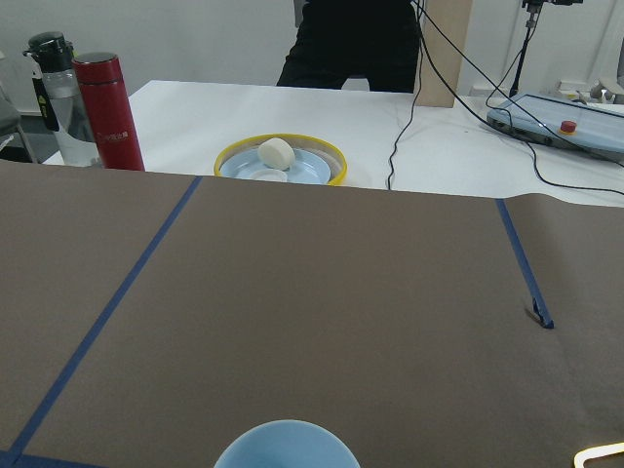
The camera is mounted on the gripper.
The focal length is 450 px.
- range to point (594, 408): 34cm
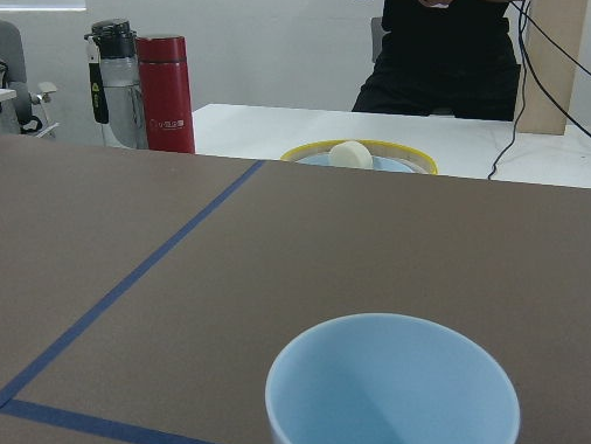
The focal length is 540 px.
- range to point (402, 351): 20cm
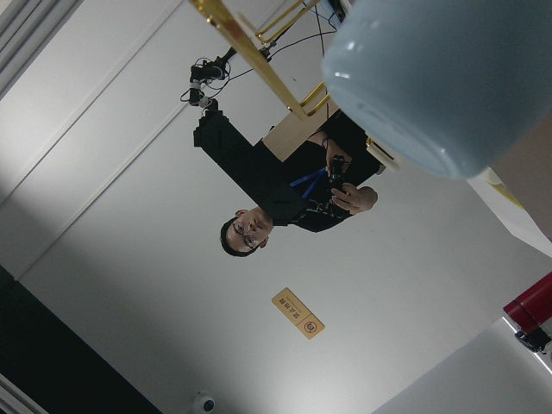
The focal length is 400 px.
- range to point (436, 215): 255cm
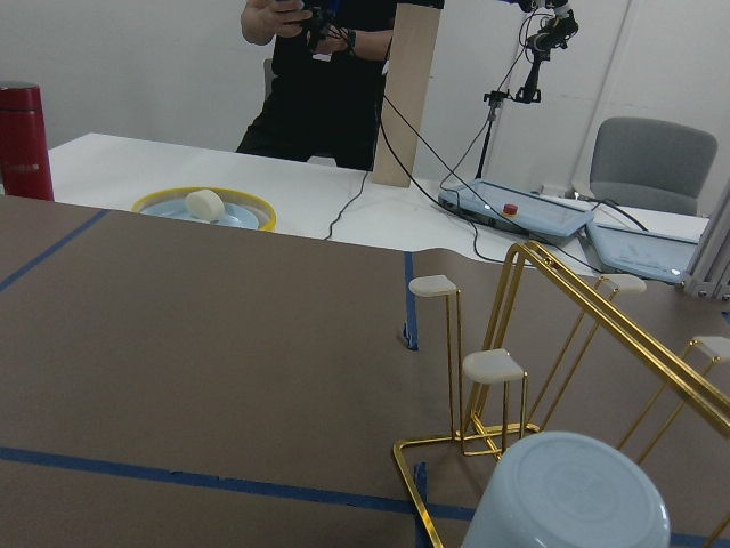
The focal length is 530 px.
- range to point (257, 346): 48cm
